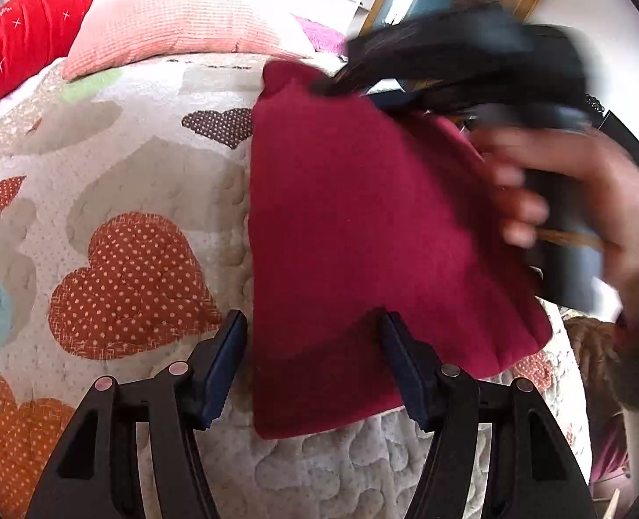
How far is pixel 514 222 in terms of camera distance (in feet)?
0.354

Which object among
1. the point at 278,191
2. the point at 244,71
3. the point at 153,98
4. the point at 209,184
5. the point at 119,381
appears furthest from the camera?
the point at 244,71

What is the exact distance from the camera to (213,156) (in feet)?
0.618

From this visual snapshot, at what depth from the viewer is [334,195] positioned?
5.43 inches

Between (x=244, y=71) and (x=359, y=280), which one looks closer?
(x=359, y=280)

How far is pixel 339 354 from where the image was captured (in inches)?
4.65

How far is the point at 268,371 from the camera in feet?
0.376

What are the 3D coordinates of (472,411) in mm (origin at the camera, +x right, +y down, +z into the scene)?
(43, 43, 58)

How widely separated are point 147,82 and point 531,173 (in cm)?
36.6

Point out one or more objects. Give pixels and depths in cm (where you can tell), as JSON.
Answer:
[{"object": "red cushion", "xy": [12, 49]}, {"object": "dark red garment", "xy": [359, 238], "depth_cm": 13.3}, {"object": "heart-patterned quilt", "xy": [131, 273], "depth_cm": 11.4}, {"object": "salmon pillow", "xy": [176, 22]}]

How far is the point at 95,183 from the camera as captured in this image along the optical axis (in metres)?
0.134

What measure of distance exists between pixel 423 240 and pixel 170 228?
14.2 cm

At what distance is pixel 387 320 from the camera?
111 mm

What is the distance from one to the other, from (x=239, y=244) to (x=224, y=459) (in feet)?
0.400

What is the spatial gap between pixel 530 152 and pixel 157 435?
6.74 inches

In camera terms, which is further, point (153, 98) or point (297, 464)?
point (153, 98)

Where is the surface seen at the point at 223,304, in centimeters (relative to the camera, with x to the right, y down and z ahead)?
(-5.1, 2.4, 13.7)

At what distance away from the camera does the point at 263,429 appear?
106mm
